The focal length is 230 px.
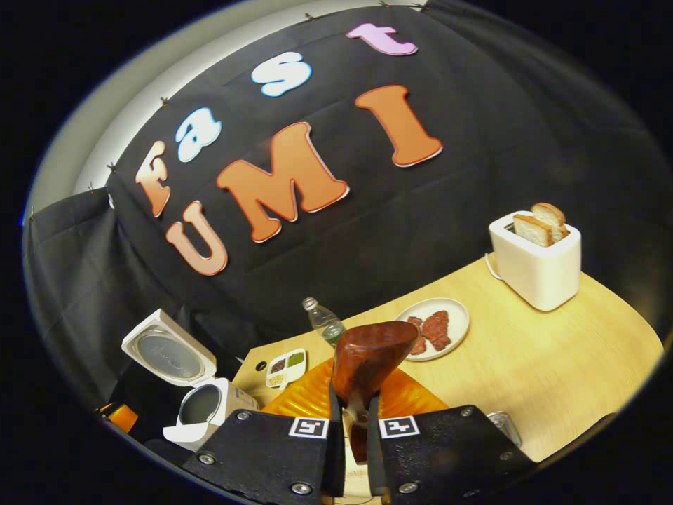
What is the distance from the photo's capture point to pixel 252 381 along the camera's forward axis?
24.78 inches

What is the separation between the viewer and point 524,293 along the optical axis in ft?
1.104

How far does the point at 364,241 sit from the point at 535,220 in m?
0.483

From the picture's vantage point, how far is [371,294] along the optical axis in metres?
0.744

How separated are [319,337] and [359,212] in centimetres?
47.3

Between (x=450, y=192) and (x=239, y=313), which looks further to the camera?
(x=239, y=313)

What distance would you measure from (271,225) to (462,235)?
605 mm

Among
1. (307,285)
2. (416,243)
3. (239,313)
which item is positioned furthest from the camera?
(239,313)

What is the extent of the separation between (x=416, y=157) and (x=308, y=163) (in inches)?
12.20

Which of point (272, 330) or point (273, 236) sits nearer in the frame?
point (273, 236)

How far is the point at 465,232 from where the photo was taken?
24.24 inches

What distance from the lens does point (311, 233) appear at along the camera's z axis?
27.42 inches

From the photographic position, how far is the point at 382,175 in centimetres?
59.8

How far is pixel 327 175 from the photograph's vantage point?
0.621 metres

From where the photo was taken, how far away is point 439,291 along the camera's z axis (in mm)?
576

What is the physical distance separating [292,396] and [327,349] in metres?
0.587

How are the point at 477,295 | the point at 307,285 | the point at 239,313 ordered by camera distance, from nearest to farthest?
the point at 477,295, the point at 307,285, the point at 239,313

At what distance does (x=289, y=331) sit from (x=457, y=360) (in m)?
0.696

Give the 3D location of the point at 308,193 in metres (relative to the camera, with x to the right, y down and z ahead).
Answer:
(-0.084, -0.197, 0.649)

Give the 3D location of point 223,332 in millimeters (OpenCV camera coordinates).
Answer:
(-563, 440, 955)

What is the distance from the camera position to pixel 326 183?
2.064 feet

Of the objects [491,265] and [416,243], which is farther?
[416,243]

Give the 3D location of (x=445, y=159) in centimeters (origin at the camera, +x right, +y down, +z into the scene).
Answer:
(31.0, -30.8, 54.7)
